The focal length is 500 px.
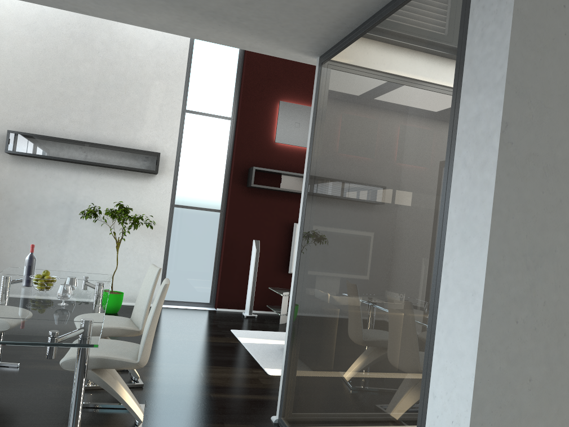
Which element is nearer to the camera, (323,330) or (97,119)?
(323,330)

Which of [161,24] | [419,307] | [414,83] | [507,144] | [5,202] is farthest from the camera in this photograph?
[5,202]

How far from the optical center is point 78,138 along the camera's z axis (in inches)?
283

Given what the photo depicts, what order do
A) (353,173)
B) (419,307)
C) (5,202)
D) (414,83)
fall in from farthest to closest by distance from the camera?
(5,202), (353,173), (414,83), (419,307)

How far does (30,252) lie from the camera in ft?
12.7

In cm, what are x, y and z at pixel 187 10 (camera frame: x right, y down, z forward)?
(-61, -127, 313)

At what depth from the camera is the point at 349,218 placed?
2.89 metres

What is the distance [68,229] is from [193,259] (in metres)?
1.89

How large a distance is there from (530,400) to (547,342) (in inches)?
8.6

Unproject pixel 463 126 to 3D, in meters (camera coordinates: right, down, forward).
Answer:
(0.71, -0.34, 1.98)

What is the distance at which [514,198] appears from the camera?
180 centimetres

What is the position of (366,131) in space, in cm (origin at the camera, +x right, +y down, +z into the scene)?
(46, -46, 281)

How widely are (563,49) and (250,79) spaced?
6.47 m

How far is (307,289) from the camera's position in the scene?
11.1ft

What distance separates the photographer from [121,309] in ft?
23.1

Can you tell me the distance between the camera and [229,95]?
8.07m

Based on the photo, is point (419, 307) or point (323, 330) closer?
point (419, 307)

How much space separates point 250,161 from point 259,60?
162cm

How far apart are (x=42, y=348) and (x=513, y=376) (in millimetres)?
4396

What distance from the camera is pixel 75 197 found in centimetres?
719

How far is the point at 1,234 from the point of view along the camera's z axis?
6.91 metres

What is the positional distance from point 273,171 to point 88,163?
2.68m

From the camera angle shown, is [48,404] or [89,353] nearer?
[89,353]
